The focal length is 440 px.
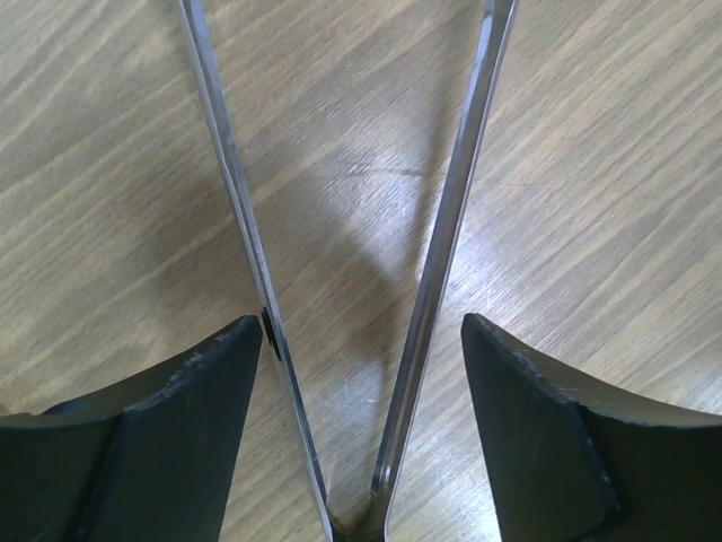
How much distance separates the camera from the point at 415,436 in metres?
0.181

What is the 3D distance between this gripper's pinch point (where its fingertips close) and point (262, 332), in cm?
3.7

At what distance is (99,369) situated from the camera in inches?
6.22

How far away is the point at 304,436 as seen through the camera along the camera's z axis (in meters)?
0.174

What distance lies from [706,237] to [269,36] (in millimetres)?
193

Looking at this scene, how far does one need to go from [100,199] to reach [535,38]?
16.5 centimetres

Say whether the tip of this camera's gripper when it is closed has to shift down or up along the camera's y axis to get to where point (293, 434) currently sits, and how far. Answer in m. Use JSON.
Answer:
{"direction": "down", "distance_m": 0.045}

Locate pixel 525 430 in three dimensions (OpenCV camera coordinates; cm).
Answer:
(3.4, 3.4, 9.4)

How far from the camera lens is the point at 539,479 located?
0.283 ft

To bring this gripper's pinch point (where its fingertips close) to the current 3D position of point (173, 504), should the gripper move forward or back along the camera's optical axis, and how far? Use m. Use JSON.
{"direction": "back", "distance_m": 0.063}

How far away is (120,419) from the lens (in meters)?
0.069

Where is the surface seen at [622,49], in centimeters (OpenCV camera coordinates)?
(9.8, -8.6, 16.7)

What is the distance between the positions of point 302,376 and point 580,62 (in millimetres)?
159

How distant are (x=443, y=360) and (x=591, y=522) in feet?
0.355

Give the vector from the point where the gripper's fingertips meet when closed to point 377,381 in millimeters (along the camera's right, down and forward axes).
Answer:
(7, 24, 25)

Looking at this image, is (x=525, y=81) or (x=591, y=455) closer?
(x=591, y=455)

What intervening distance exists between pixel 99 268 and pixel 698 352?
0.814 ft

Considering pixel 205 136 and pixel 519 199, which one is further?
pixel 519 199

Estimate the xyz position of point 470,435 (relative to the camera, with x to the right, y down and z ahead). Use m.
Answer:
(0.045, 0.068, 0.185)

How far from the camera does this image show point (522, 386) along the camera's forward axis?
95mm

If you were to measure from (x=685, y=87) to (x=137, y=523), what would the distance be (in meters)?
0.226

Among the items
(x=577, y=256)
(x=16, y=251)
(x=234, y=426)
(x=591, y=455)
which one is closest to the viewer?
(x=591, y=455)

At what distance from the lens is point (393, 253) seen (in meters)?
0.167

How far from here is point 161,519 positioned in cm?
8.2

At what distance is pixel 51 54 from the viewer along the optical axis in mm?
140

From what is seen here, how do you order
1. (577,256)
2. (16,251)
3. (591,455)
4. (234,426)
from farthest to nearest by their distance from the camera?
1. (577,256)
2. (16,251)
3. (234,426)
4. (591,455)
